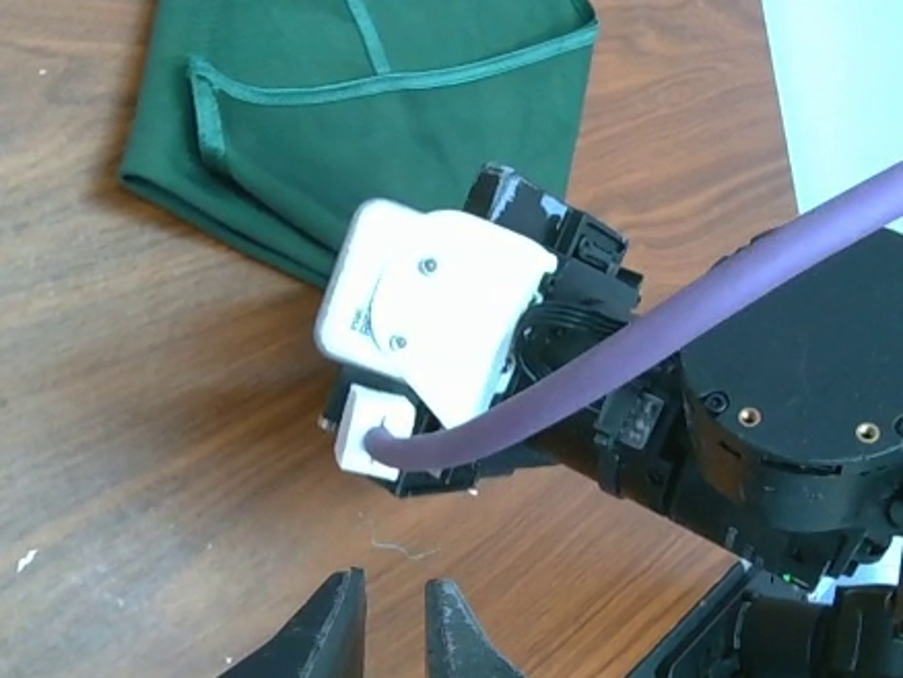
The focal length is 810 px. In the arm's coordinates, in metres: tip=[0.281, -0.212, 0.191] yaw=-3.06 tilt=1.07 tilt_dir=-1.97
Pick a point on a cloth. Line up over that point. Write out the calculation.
Cloth: at (316, 85)
Going straight down, the gripper lands at: (82, 543)
Offset right in the picture ≈ 0.089 m
Offset up in the picture ≈ 0.196 m
Picture right, in the arm's axes = (cos(yaw), sin(yaw)) = (cos(-3.06), sin(-3.06)) = (-0.997, -0.082)
Picture up, in the arm's axes = (-sin(yaw), cos(yaw)) = (0.082, -0.997)
Move = offset right × picture right + offset up × picture up = 0.089 × (-0.997, -0.082) + 0.196 × (0.082, -0.997) = (-0.073, -0.203) m
Target = tip + move = (0.281, -0.212) + (-0.073, -0.203) = (0.208, -0.415) m
Length of the move = √((-0.073)² + (-0.203)²) = 0.216 m
Already lined up (within 0.02 m)? 0.216 ≥ 0.02, so no
